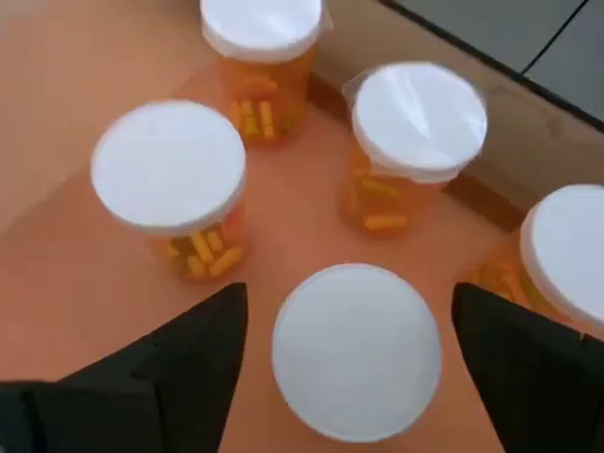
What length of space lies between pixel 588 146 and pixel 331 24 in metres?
0.107

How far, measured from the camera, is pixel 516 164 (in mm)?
166

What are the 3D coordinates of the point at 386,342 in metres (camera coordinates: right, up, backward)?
(0.022, -0.030, -0.104)

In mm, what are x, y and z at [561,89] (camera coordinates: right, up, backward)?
(882, 463, -1356)

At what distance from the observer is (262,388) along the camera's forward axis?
0.161 metres

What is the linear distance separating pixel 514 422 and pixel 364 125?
3.61 inches

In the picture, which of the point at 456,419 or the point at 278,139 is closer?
the point at 456,419

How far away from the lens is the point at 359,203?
0.171 meters

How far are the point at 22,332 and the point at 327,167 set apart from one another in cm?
14.9

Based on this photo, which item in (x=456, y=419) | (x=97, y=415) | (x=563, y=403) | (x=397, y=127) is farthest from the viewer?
(x=456, y=419)

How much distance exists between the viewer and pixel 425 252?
18.7 cm

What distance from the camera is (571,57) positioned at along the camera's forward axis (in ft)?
4.669

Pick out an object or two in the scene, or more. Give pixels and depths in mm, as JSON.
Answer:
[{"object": "white-capped medicine bottle", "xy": [355, 350], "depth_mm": 103}]

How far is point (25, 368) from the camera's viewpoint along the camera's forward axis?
158 millimetres

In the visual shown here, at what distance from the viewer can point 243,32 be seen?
144 mm

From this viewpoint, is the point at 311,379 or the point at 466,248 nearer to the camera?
the point at 311,379

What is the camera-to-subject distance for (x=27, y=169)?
192mm

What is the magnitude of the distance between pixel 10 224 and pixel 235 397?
125mm
